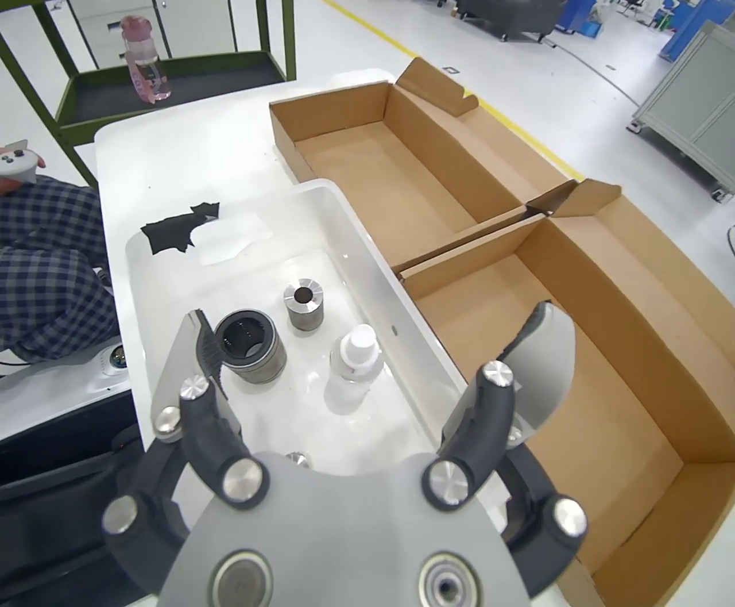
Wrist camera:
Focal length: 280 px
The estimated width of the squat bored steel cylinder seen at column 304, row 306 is 3.5 centimeters.
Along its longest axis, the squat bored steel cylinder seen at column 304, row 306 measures 5.6 centimeters.
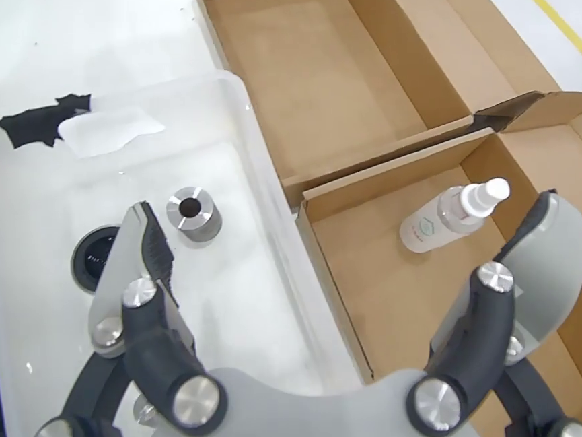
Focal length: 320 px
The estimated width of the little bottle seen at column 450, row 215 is 3.9 centimeters.
